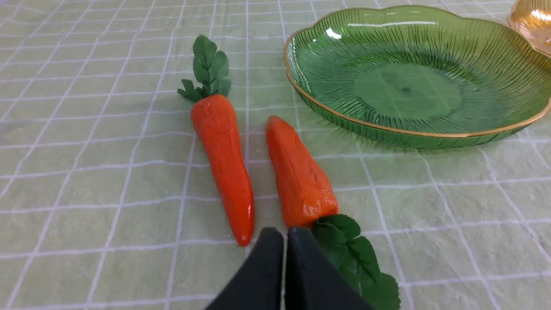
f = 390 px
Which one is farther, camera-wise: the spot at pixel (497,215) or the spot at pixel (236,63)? spot at pixel (236,63)
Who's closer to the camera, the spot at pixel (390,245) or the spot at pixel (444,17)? spot at pixel (390,245)
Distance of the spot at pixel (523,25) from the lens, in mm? 444
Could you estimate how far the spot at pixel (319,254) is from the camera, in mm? 97
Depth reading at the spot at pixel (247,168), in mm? 320
